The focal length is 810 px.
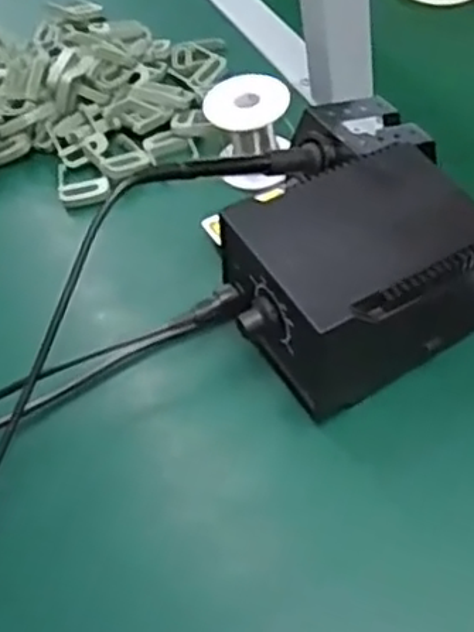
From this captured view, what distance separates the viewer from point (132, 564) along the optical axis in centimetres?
50.3

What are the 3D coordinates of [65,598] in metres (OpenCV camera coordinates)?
(-0.096, 0.164, 0.493)

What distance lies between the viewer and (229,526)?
511 millimetres

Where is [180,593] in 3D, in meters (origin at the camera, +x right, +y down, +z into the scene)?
(-0.032, 0.167, 0.504)

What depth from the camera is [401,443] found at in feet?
1.680

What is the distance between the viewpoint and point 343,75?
635mm

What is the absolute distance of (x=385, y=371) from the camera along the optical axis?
49.2cm

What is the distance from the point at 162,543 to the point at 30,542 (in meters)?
0.075

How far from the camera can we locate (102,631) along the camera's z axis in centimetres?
49.4

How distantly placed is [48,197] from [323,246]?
11.44 inches

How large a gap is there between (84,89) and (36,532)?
0.370 meters

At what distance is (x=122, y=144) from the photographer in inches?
27.09

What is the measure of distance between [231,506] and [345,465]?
76 millimetres

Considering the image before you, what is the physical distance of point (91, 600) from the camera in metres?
0.495

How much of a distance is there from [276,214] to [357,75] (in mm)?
222

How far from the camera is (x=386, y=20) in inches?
32.54

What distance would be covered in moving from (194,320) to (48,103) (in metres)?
0.271

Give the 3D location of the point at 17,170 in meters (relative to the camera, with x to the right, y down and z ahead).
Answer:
(-0.174, -0.119, 0.682)
